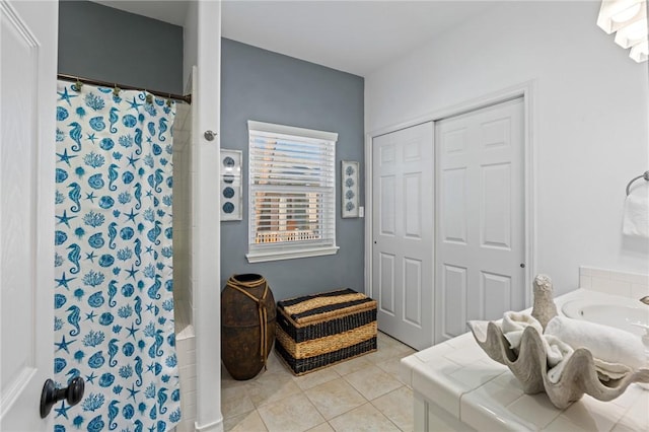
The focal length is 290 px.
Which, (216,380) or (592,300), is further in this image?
(216,380)

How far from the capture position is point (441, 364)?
0.74 meters

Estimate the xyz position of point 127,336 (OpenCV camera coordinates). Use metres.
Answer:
(-1.02, 0.62, 1.50)

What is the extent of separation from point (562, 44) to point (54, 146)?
2410 mm

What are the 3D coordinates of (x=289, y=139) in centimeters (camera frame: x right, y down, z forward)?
(-33, -72, 274)

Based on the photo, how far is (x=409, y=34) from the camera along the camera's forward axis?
238 centimetres

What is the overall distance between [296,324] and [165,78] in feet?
7.09

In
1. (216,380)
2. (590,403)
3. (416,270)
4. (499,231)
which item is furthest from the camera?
(416,270)

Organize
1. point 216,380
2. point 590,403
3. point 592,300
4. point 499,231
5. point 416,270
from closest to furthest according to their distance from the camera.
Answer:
point 590,403 < point 592,300 < point 216,380 < point 499,231 < point 416,270

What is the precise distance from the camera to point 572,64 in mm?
1654

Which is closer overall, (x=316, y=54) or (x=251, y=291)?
(x=251, y=291)

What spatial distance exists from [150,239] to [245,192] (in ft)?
3.49

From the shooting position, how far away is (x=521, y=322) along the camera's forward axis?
665 millimetres

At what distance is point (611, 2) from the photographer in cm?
88

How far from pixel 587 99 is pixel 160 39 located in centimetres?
289

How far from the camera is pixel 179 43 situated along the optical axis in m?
2.33

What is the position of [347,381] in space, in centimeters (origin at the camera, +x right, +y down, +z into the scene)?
(17, 123, 216)

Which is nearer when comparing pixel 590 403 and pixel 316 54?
pixel 590 403

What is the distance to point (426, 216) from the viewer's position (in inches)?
99.5

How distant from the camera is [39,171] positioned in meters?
0.61

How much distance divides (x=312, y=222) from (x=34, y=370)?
2390 mm

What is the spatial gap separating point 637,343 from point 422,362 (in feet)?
1.38

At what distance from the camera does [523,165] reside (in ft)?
6.32
